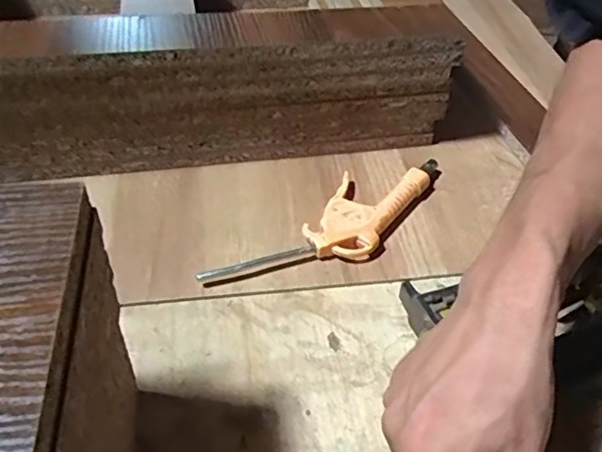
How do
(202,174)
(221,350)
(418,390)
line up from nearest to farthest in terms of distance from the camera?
(418,390)
(221,350)
(202,174)

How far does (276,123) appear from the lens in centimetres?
54.4

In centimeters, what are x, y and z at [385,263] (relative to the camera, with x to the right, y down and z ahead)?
(7.0, 3.1, 48.2)

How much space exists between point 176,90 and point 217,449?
11.34 inches

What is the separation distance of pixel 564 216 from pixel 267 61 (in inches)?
11.26

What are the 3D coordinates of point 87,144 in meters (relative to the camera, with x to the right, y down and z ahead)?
(-0.184, -0.070, 0.517)

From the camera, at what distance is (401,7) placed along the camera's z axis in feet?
1.78

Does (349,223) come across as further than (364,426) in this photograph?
Yes

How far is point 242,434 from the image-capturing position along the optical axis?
14.87 inches

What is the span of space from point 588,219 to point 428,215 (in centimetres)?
22.1

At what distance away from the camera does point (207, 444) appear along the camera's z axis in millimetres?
373

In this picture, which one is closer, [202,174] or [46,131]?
[46,131]

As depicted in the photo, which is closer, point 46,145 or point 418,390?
point 418,390

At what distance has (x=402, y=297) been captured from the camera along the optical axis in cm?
43.8

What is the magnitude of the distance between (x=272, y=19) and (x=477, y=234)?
0.26 m

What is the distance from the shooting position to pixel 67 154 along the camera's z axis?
1.703 feet

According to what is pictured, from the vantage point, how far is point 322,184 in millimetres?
547

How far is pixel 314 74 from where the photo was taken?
51.1 centimetres

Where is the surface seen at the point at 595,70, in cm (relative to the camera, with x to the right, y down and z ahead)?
(18.2, -9.6, 35.2)

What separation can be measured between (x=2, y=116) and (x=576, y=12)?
0.43 m

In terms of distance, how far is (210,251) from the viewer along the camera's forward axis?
485mm

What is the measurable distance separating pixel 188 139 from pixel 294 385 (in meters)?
0.25

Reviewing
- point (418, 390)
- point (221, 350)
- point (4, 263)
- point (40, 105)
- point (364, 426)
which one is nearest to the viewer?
point (4, 263)
